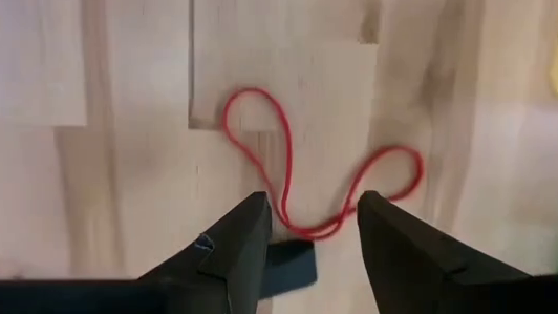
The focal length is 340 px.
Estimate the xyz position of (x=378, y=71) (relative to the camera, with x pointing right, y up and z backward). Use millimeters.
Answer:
(48, 41, -163)

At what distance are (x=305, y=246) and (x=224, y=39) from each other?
10.5 cm

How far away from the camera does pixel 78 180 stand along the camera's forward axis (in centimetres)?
15.5

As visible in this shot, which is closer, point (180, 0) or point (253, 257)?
point (253, 257)

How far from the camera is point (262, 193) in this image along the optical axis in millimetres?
103

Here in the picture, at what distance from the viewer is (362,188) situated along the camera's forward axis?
17.6 centimetres

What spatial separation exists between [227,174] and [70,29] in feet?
0.29

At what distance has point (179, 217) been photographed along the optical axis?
6.53 inches

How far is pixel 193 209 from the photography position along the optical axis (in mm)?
166

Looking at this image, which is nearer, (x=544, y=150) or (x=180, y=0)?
(x=180, y=0)

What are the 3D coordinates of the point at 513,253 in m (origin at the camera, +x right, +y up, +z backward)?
(0.140, -0.058, -0.199)

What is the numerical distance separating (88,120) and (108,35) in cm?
3.8

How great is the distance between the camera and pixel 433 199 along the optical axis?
0.601 ft

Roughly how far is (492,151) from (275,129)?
120mm

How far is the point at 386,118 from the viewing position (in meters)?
0.17

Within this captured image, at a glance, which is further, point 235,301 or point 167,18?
point 167,18

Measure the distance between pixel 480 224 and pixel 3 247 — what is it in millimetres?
243

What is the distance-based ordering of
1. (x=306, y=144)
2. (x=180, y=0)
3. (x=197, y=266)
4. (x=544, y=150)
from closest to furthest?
(x=197, y=266) → (x=180, y=0) → (x=306, y=144) → (x=544, y=150)

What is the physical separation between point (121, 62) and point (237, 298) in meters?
0.12

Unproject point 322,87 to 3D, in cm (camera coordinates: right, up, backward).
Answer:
(2.1, 3.3, -16.1)

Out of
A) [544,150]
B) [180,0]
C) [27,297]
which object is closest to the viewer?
[27,297]

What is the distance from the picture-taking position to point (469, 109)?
0.17 metres

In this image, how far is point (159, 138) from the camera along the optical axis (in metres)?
0.16
